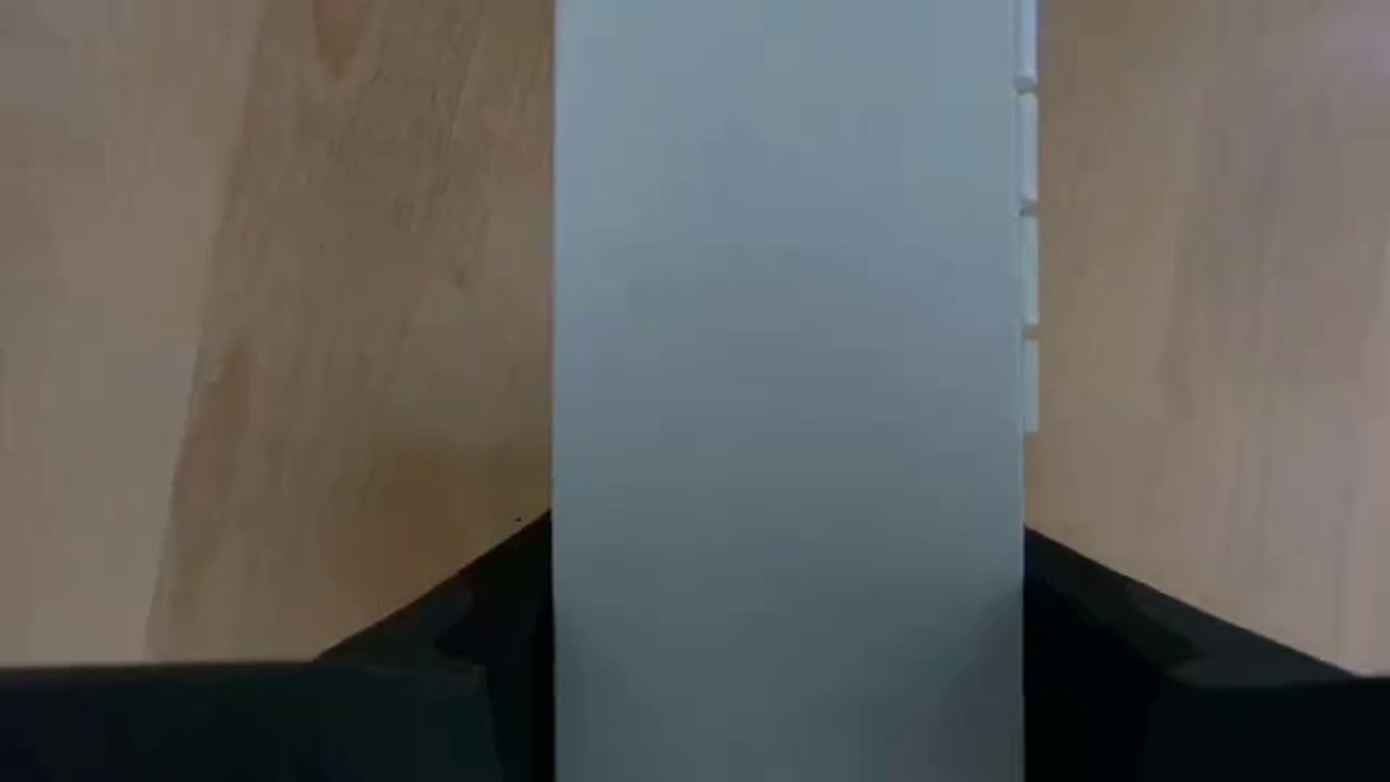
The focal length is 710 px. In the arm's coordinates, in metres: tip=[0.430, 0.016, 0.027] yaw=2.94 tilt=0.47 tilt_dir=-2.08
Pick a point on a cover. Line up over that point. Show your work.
Cover: pixel (782, 372)
Where the gripper would land: (771, 513)
Gap right in the picture ≈ -0.008 m
Gap up in the picture ≈ 0.018 m
Picture right, in the arm's axes = (cos(yaw), sin(yaw)) = (cos(2.94), sin(2.94)) = (-0.980, 0.200)
Picture up, in the arm's axes = (-sin(yaw), cos(yaw)) = (-0.200, -0.980)
Move = gap right · picture right + gap up · picture up = -0.008 · (-0.980, 0.200) + 0.018 · (-0.200, -0.980) = (0.004, -0.019) m
New position = tip + move = (0.430, 0.016) + (0.004, -0.019) = (0.434, -0.003) m
Length of the move = √(0.004² + (-0.019)²) = 0.019 m
Lined up before moving (within 0.02 m)? 0.019 < 0.02, so yes
